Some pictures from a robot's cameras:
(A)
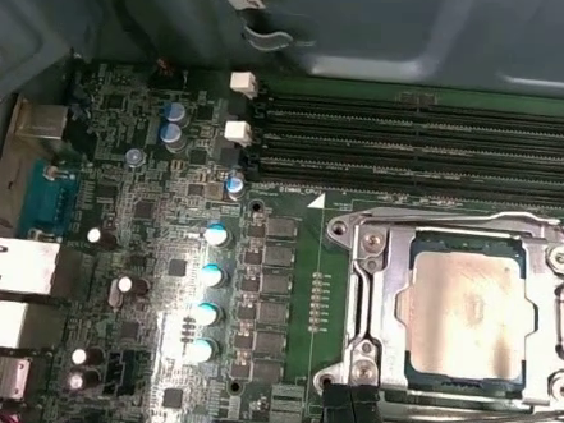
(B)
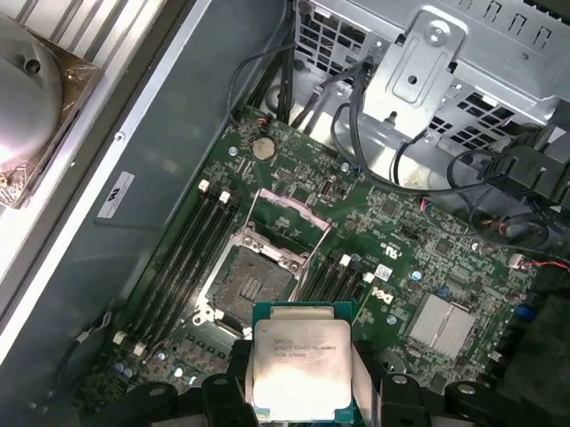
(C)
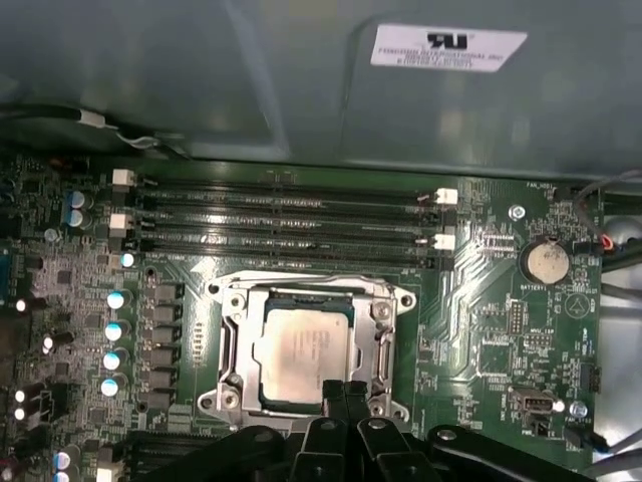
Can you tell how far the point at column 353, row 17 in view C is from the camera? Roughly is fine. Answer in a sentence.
The range from the camera to the point at column 353, row 17 in view C is 77 millimeters.

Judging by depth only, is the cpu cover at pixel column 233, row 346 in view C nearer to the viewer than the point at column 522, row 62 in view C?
No.

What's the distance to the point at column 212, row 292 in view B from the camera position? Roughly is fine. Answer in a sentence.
From the lens, the point at column 212, row 292 in view B is about 309 millimeters away.

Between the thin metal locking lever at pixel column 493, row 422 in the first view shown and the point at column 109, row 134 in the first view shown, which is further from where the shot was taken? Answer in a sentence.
For the point at column 109, row 134 in the first view shown versus the thin metal locking lever at pixel column 493, row 422 in the first view shown, the deeper object is the point at column 109, row 134 in the first view shown.

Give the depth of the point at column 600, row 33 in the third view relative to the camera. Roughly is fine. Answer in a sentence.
The distance from the camera to the point at column 600, row 33 in the third view is 76 millimeters.

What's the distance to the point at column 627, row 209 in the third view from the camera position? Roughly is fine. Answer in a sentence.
The point at column 627, row 209 in the third view lies at roughly 209 millimeters from the camera.

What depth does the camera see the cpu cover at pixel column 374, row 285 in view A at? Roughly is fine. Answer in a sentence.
From the lens, the cpu cover at pixel column 374, row 285 in view A is about 181 millimeters away.

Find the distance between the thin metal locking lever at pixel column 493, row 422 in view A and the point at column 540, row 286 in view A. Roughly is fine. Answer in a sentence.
The straight-line distance between the thin metal locking lever at pixel column 493, row 422 in view A and the point at column 540, row 286 in view A is 50 millimeters.

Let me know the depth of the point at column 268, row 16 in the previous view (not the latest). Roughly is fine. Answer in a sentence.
The scene depth at the point at column 268, row 16 in the previous view (not the latest) is 283 millimeters.

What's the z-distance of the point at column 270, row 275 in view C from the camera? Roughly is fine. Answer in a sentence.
The estimated depth of the point at column 270, row 275 in view C from the camera is 193 millimeters.

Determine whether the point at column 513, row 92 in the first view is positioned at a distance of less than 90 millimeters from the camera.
No.

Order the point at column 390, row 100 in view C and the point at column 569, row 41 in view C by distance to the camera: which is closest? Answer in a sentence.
Of the point at column 390, row 100 in view C and the point at column 569, row 41 in view C, nearest the camera position is the point at column 569, row 41 in view C.

